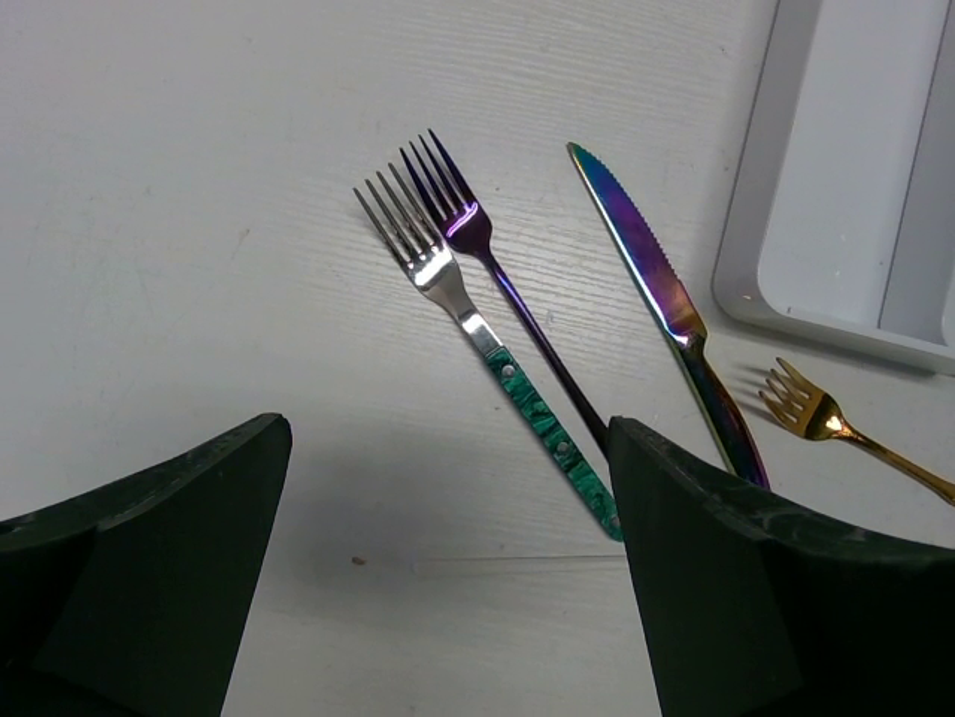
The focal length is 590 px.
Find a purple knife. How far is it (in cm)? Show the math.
Location: (660, 277)
Endpoints: (657, 322), (693, 303)
Size in pixels = √((693 - 657)² + (322 - 303)²) = 41 px
Physical size ≈ 2.1 cm
Distance from the camera = focal length × physical size / size in pixels = 590 × 2.1 / 41 = 30.2 cm
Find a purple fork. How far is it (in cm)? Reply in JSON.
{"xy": [482, 250], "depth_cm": 28.9}
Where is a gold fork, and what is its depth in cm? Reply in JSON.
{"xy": [813, 416], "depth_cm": 30.1}
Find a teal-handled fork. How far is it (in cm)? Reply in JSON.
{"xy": [515, 392], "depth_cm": 28.4}
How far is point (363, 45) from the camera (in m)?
0.28
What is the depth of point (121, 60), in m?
0.28
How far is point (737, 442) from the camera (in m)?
0.30
